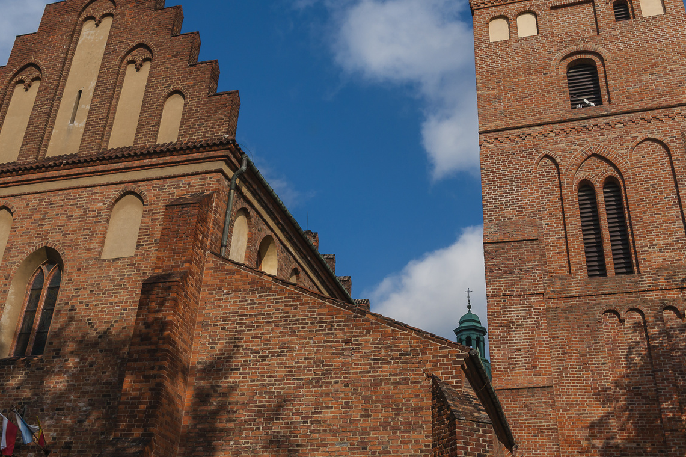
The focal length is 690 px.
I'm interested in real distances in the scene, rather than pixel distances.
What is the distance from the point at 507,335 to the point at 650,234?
4766 mm

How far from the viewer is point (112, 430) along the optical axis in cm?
1039

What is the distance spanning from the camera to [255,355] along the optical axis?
10977 mm

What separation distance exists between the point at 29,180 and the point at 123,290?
3685mm

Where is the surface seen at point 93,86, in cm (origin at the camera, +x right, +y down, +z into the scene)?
(-535, -303, 1453)

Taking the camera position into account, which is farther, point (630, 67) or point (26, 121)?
point (630, 67)

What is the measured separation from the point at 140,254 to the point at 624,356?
40.1 ft

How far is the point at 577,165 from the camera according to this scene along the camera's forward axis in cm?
2060

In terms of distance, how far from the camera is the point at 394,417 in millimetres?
9870

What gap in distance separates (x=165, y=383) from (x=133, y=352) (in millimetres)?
735

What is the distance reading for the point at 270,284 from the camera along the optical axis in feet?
37.6

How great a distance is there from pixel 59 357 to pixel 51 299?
1413 mm

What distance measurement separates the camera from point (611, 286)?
60.5 feet

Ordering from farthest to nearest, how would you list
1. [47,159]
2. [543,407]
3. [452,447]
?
[543,407] → [47,159] → [452,447]

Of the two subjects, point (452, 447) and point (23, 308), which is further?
point (23, 308)

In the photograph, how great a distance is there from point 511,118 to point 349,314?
13266 millimetres

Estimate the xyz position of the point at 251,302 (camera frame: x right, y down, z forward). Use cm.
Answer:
(-151, 123, 1137)

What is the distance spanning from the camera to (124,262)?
12104 millimetres

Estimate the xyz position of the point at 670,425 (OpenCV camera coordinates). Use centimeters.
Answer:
(759, 456, 1633)

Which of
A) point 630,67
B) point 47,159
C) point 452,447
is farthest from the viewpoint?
point 630,67

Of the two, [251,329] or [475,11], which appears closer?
[251,329]

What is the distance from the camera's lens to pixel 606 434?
16.7 m

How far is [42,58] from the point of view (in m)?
15.3
